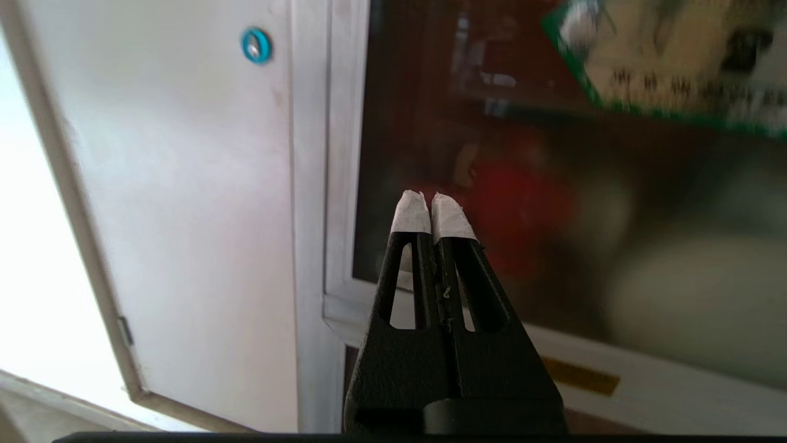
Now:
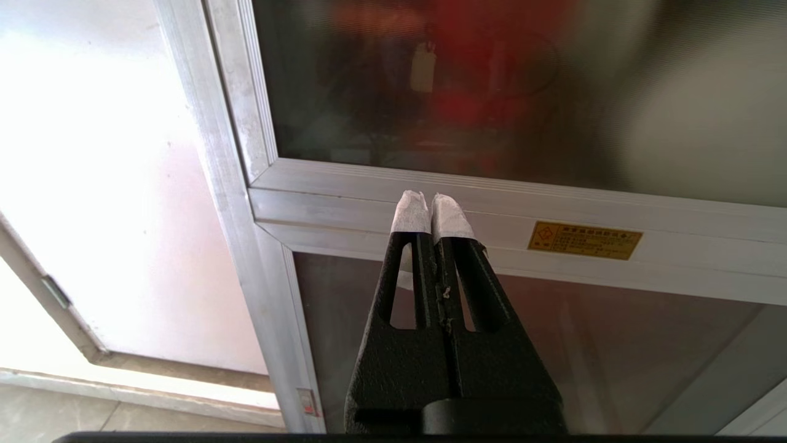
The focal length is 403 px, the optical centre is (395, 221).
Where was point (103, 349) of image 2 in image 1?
[145, 389]
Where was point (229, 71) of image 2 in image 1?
[331, 220]
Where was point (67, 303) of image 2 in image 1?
[130, 342]
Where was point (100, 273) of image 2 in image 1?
[166, 322]
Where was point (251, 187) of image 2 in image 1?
[326, 294]
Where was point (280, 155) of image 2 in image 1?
[353, 276]
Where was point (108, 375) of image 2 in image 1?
[143, 414]
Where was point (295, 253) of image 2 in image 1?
[347, 346]
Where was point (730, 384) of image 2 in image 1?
out of view
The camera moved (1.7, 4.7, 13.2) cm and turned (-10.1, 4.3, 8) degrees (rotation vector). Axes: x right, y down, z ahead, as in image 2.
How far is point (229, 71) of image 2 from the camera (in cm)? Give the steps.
In image 1: (331, 220)
Lens distortion: small
With the camera's turn undone = (331, 220) rotated by (10.1, -4.3, -8) degrees = (294, 159)
Shift in y = 159 - 71 = 88 px
Pixels from centre = 159 - 221 = -62 px
Depth = (focal length * move down - pixels from centre * move ahead) / shift = (403 * 4.7 - (-62) * 13.2) / 88 = (1894.1 - (-818.4)) / 88 = 2712.5 / 88 = 30.8 cm
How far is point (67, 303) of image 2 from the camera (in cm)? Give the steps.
In image 1: (130, 342)
Lens distortion: small
With the camera's turn undone = (130, 342) rotated by (10.1, -4.3, -8) degrees = (113, 310)
Shift in x = 113 - 67 = 46 px
Pixels from centre = 113 - 395 = -282 px
Depth = (focal length * move right - pixels from centre * move ahead) / shift = (403 * 1.7 - (-282) * 13.2) / 46 = (685.1 - (-3722.4)) / 46 = 4407.5 / 46 = 95.8 cm
